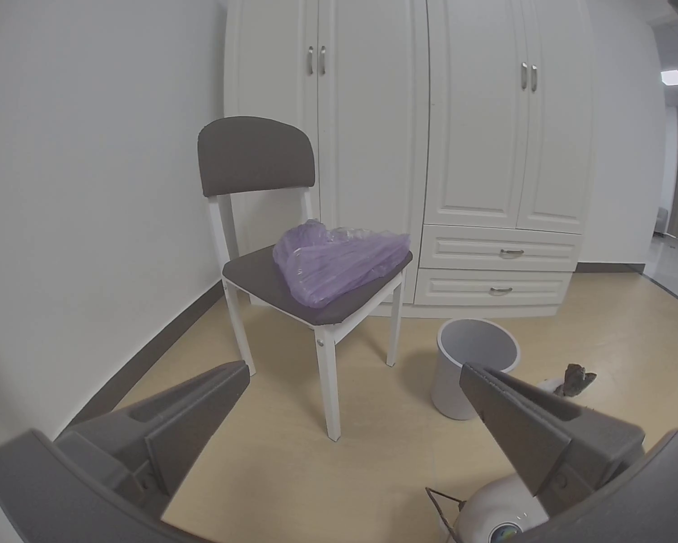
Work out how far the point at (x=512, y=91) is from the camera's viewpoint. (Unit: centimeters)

56.4 centimeters

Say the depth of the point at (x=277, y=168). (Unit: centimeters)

63.1 centimeters

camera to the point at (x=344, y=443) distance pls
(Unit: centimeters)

55.2 centimeters

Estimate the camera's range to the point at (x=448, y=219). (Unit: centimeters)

82.0 centimeters

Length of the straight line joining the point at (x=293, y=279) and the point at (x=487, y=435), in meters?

0.679 meters

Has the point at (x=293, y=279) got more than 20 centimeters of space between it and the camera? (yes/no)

yes

